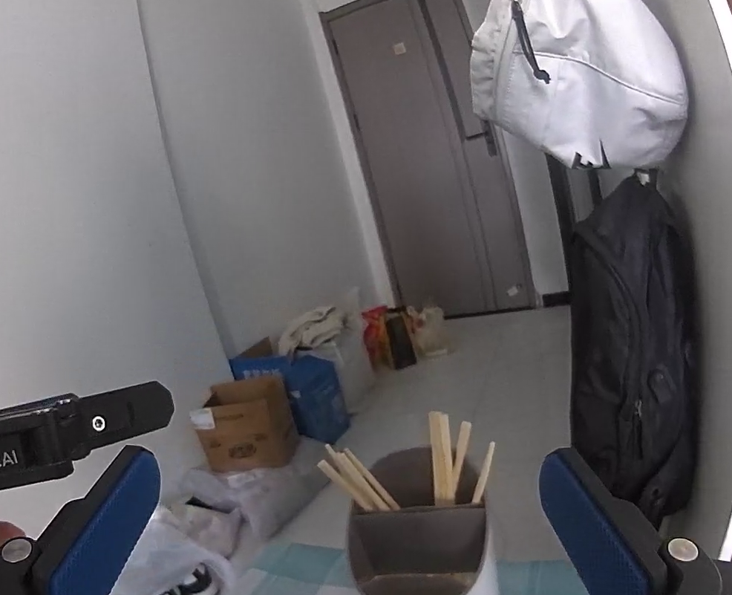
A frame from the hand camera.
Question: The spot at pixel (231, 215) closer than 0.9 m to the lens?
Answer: no

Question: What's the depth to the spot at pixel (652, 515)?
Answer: Looking through the camera, the spot at pixel (652, 515) is about 0.44 m away.

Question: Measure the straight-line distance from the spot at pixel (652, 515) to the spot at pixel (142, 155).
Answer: distance from the spot at pixel (652, 515) to the spot at pixel (142, 155) is roughly 1.55 m

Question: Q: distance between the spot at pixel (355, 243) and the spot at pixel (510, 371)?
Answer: The spot at pixel (355, 243) and the spot at pixel (510, 371) are 1.22 m apart.

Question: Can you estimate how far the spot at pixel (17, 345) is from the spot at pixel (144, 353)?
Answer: The distance separating the spot at pixel (144, 353) and the spot at pixel (17, 345) is roughly 0.41 m.

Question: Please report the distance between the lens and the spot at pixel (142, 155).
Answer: From where the picture was taken, the spot at pixel (142, 155) is about 1.29 m away.

